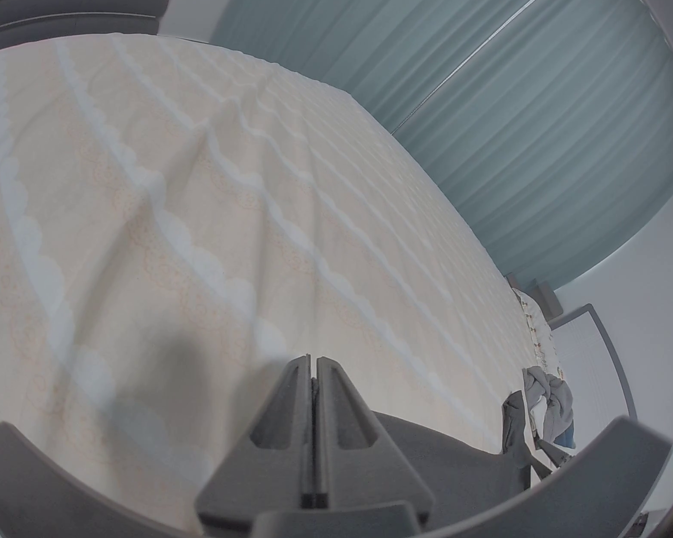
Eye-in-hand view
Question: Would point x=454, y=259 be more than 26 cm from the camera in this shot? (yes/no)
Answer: yes

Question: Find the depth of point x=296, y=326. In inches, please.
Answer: 5.3 in

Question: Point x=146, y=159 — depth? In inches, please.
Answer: 4.2 in

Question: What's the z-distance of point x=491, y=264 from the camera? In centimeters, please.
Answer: 95.5 cm

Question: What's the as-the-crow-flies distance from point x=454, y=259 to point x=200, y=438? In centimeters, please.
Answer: 51.3 cm

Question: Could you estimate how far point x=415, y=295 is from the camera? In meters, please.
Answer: 0.257 m

